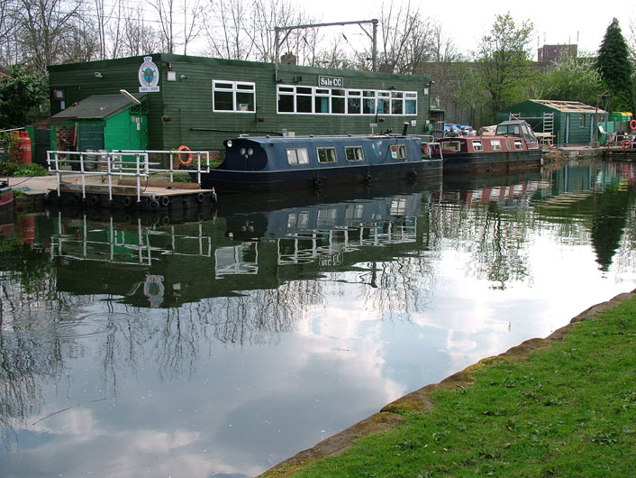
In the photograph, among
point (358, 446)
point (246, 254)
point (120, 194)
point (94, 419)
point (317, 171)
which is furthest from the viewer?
point (317, 171)

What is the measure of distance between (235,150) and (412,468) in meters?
18.5

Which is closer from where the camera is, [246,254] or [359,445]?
[359,445]

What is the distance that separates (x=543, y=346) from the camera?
6.55 m

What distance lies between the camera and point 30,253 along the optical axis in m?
12.5

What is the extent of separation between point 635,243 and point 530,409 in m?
10.2

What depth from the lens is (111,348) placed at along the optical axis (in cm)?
739

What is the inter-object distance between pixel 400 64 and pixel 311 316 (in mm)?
38937

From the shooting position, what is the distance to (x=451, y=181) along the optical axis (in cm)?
2911

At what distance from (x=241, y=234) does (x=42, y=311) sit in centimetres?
639

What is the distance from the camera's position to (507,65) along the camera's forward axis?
4975cm

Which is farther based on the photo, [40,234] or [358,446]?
[40,234]

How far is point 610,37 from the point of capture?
5791 cm

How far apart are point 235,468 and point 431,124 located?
104 ft

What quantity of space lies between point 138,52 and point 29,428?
3636 centimetres

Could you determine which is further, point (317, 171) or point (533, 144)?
point (533, 144)

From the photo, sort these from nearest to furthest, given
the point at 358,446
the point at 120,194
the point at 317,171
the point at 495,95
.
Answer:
the point at 358,446, the point at 120,194, the point at 317,171, the point at 495,95

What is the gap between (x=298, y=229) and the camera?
15.4m

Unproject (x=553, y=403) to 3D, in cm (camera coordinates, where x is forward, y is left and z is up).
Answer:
(512, -176, -123)

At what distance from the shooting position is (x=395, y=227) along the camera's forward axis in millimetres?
15852

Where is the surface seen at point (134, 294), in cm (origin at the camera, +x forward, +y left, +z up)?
(962, 257, -78)

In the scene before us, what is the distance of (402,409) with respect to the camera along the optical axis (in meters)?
5.15

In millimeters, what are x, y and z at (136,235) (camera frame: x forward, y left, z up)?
(14266, 3774, 66)
